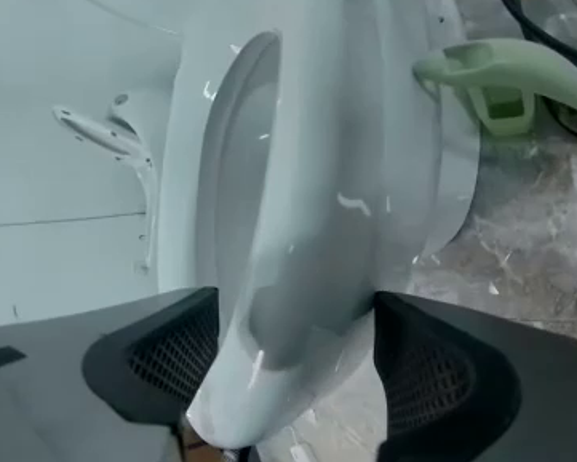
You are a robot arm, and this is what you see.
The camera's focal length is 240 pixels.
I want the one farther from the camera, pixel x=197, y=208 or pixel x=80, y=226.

pixel x=80, y=226

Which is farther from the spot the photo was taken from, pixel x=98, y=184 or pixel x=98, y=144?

pixel x=98, y=184

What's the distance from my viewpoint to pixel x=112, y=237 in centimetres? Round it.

130 centimetres

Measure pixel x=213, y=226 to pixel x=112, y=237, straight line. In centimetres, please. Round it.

139 centimetres

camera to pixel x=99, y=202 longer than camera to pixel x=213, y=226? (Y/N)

Y

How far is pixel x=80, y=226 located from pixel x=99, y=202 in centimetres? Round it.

18 centimetres

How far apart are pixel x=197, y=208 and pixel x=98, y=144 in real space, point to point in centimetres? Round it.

91 centimetres

